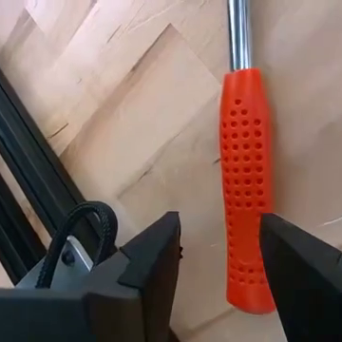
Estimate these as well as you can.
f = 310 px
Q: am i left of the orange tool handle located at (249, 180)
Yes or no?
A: yes
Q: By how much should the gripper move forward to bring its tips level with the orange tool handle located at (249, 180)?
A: roughly 2.5 cm
